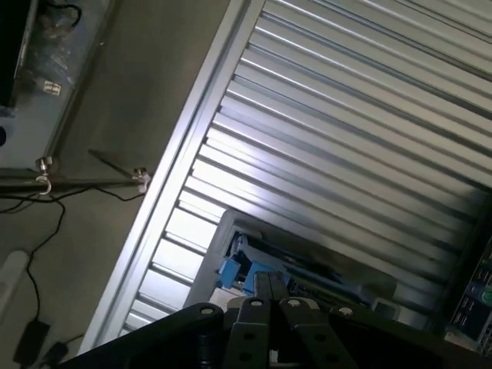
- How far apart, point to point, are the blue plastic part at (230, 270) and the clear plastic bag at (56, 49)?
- 46.1 inches.
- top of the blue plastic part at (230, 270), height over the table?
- 6.5 inches.
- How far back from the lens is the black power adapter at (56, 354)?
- 46.6 inches.
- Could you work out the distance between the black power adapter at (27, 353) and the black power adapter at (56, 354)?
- 4.9 inches.
